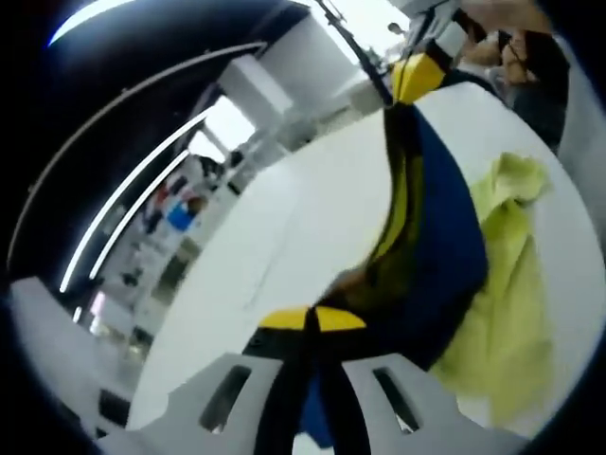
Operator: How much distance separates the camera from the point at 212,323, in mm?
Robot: 394 millimetres
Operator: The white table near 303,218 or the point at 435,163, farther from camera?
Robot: the white table near 303,218
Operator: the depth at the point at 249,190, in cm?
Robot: 101.1 centimetres
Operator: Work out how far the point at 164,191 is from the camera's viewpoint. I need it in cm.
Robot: 592.0 centimetres
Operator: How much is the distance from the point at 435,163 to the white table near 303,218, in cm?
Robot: 35.3 centimetres
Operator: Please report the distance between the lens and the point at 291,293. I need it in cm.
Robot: 31.7 centimetres
